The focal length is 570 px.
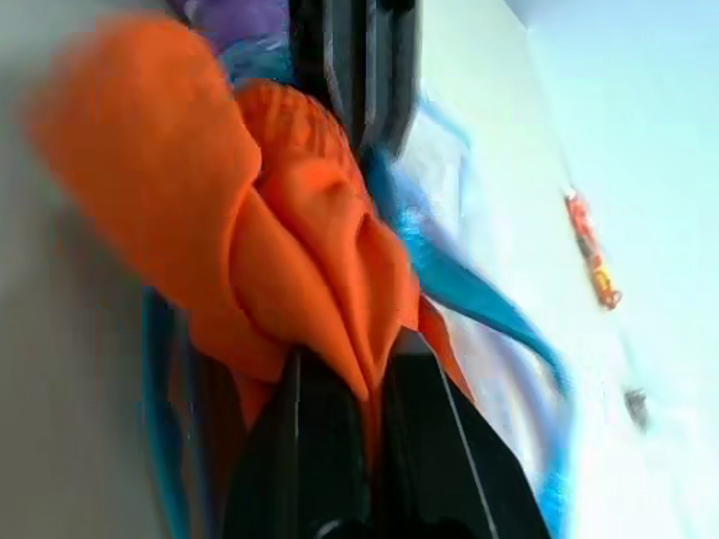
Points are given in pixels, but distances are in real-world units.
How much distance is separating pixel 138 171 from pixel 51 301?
4.4 cm

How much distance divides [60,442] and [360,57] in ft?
0.328

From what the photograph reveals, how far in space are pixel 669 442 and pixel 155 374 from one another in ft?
2.003

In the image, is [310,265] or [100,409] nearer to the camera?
[310,265]

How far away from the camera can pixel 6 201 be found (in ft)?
0.377

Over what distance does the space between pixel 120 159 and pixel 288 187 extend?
0.029 meters

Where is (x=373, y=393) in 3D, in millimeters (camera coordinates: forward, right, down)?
(73, 2, 16)

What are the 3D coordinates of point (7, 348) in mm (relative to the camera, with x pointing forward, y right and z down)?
(106, -69, 16)

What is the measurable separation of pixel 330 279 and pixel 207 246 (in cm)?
1.9

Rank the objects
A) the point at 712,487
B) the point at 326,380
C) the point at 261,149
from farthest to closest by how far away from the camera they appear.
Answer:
the point at 712,487
the point at 261,149
the point at 326,380

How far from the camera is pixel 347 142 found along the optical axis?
0.129 metres

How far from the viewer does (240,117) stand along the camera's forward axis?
3.90 inches

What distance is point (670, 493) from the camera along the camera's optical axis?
55.6 centimetres

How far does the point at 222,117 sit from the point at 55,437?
7.0cm

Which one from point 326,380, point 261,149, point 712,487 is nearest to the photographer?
point 326,380

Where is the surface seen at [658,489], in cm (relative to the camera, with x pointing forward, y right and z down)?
(52.5, 27.1, 20.0)

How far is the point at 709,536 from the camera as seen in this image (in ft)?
1.834

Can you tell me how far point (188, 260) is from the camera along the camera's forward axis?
8.5 cm

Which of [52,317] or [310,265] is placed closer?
[310,265]

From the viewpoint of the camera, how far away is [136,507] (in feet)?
0.374

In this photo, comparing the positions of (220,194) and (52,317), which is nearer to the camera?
(220,194)

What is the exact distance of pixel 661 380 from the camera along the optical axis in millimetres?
617

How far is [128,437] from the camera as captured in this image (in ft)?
0.386
